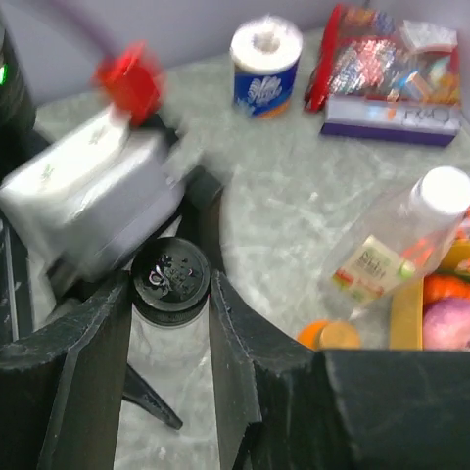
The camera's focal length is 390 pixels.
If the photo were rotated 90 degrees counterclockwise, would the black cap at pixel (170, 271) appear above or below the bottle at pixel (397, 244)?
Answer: below
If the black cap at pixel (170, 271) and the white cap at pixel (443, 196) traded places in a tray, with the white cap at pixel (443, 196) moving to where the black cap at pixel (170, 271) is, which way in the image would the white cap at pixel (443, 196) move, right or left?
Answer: left
